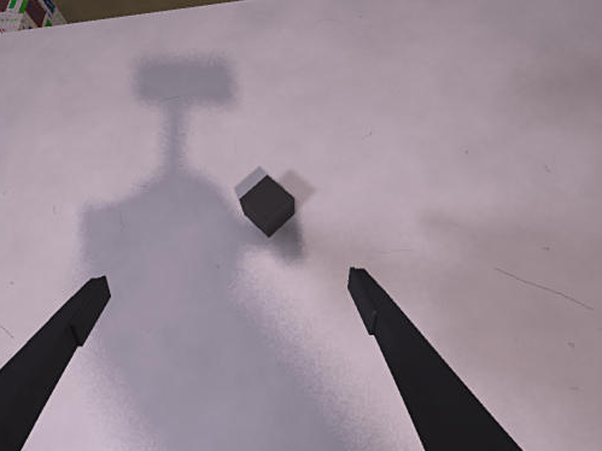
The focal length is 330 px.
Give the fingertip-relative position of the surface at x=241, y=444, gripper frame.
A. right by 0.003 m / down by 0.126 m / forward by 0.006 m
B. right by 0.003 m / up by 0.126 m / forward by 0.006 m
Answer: A
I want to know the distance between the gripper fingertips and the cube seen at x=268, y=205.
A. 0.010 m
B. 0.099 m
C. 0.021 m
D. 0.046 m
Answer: B
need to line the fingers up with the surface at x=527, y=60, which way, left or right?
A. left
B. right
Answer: B
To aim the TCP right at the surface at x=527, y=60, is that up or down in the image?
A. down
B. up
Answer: B
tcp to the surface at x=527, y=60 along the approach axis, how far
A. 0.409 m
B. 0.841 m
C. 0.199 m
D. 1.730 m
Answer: C
